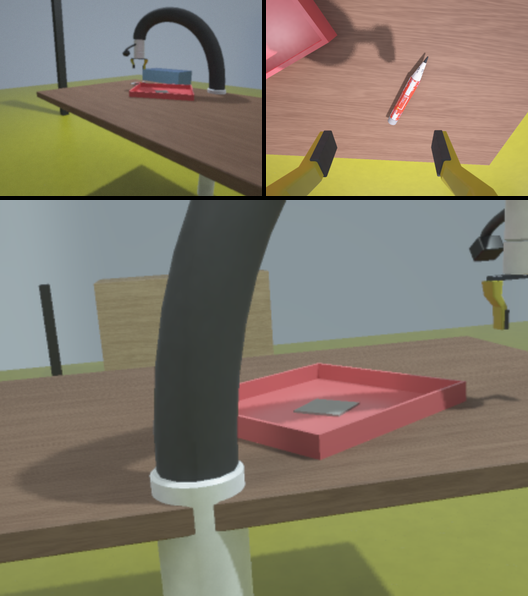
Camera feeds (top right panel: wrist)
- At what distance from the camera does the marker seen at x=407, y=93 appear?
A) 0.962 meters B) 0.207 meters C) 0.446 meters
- B
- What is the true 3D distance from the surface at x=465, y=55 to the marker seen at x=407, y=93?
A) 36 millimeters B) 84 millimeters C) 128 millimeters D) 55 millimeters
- B
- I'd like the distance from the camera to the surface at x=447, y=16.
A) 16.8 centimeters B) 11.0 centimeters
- A
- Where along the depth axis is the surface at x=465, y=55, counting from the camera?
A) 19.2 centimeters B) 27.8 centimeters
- A
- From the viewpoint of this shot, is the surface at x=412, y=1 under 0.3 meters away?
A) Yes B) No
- A
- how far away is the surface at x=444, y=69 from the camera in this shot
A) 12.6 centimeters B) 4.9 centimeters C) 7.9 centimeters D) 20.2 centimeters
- D
